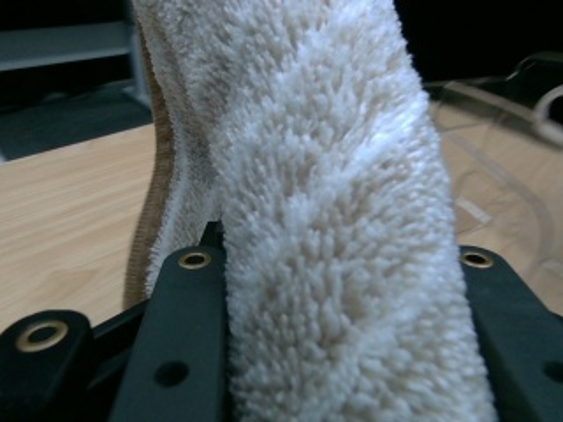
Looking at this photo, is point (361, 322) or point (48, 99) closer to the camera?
point (361, 322)

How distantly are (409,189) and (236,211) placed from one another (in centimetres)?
3.2

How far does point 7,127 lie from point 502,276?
203.4cm

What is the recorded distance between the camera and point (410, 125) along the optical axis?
0.069 meters

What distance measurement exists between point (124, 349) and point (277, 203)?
0.138ft

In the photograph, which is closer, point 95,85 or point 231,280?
point 231,280

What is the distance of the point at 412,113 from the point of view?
0.070 m

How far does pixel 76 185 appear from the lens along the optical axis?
33.6 centimetres

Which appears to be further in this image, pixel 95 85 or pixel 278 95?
pixel 95 85

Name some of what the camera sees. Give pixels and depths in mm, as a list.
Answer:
- towel (329, 176): 66 mm

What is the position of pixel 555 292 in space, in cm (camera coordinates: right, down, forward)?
(21.0, 6.3, 28.7)

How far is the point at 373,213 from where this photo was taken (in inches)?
2.50

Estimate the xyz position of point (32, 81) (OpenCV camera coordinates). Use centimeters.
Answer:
(-118.7, -61.8, 181.9)

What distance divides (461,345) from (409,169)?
3.0 centimetres

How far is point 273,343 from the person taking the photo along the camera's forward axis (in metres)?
0.061

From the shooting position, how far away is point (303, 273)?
6.2 centimetres

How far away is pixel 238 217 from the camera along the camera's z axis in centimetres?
7.2

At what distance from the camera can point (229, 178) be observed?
7.5 cm
